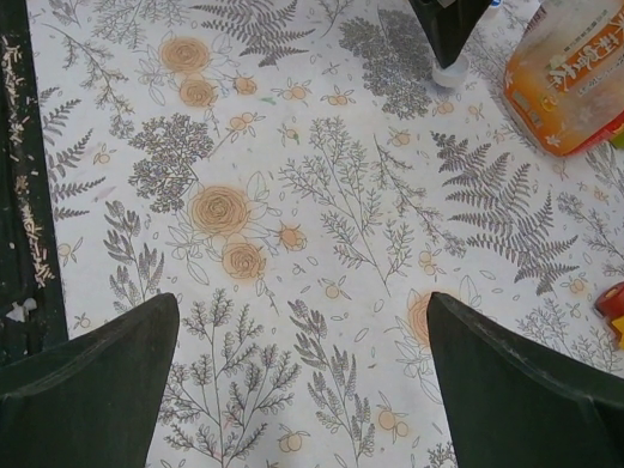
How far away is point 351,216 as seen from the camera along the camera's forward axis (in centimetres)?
35.1

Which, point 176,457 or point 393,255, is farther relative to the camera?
point 393,255

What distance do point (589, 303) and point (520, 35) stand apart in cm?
28.0

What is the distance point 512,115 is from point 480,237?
135 millimetres

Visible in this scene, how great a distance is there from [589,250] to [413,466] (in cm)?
22.6

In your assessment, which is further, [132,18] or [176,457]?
[132,18]

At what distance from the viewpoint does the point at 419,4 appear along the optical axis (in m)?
0.357

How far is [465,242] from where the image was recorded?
14.14 inches

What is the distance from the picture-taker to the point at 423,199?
14.52 inches

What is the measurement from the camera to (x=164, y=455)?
0.262 m

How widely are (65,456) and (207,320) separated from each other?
0.220 metres

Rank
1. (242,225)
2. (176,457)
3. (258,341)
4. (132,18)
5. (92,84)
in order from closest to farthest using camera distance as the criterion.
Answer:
1. (176,457)
2. (258,341)
3. (242,225)
4. (92,84)
5. (132,18)

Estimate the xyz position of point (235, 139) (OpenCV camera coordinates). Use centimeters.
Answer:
(-5.9, -7.2, 36.2)

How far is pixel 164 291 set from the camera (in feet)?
0.991

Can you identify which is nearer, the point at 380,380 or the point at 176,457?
the point at 176,457

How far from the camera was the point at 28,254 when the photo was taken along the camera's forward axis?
306 millimetres

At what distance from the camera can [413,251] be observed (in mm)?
347

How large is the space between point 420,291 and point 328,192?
10.0 cm

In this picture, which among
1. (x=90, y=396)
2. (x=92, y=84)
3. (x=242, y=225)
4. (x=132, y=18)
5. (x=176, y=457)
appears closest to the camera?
(x=90, y=396)

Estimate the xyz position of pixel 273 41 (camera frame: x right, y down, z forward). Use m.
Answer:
(-0.034, -0.168, 0.412)

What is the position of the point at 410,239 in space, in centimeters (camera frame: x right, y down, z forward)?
(7.3, 0.5, 35.1)

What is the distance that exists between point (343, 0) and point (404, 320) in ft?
1.021

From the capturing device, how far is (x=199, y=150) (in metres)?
0.352
